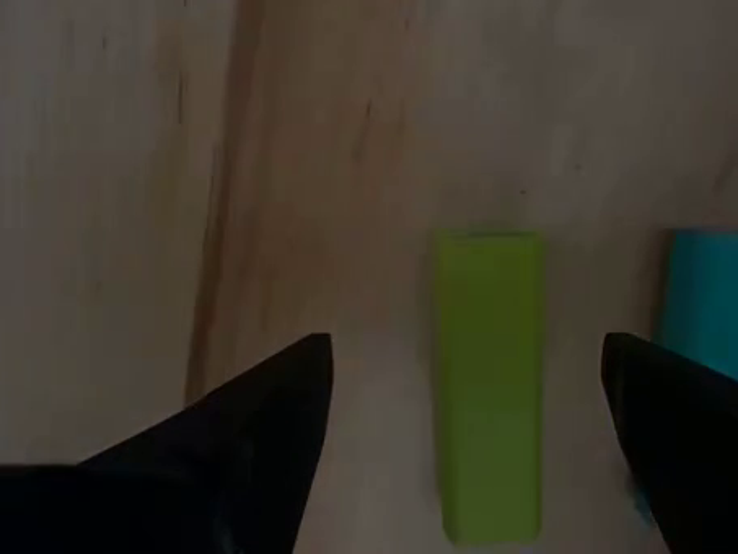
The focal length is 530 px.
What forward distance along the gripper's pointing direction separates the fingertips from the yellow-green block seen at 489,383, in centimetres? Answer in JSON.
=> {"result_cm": 0.9}
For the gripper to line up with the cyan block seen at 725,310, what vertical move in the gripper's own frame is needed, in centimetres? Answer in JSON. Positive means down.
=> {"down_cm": -0.4}
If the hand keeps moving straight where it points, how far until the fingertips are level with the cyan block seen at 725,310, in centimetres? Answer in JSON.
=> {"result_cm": 1.4}
